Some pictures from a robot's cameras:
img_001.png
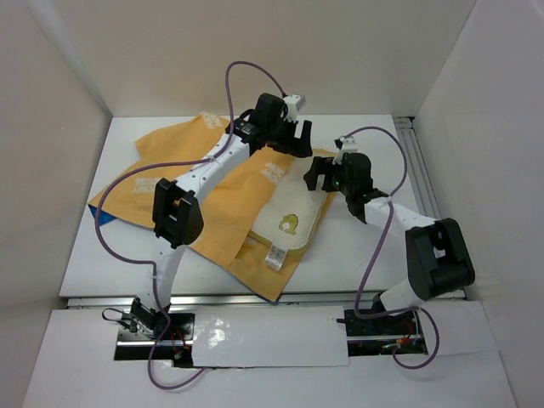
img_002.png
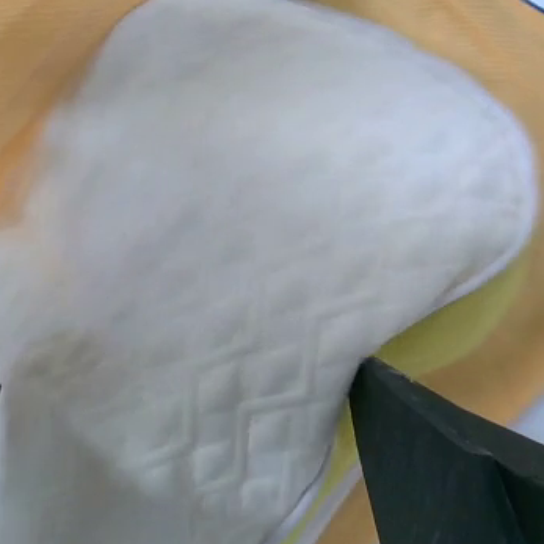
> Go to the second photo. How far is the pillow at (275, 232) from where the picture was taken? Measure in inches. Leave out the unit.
6.4
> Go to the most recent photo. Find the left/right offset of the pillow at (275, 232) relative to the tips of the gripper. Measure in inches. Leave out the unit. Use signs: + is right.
+1.1
